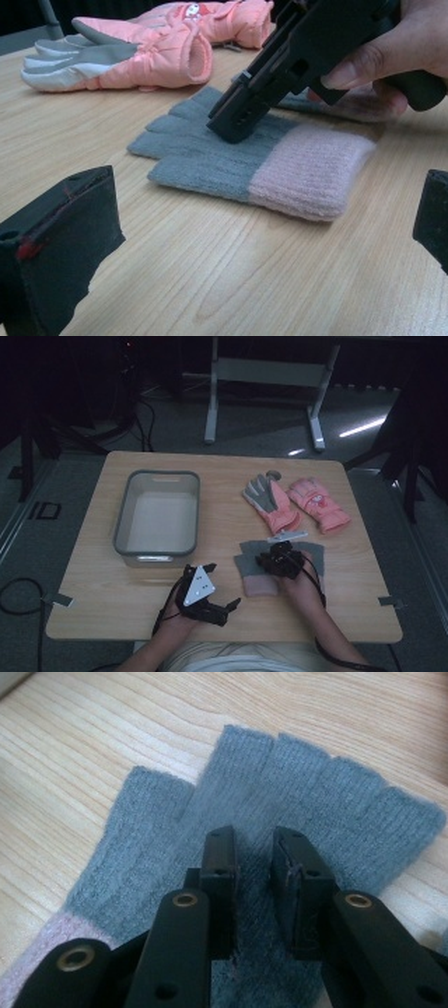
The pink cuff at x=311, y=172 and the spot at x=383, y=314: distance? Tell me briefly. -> approx 3.0 inches
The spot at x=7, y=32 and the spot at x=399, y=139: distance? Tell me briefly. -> approx 66.5 inches
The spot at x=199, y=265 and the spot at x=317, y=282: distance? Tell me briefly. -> approx 2.2 inches
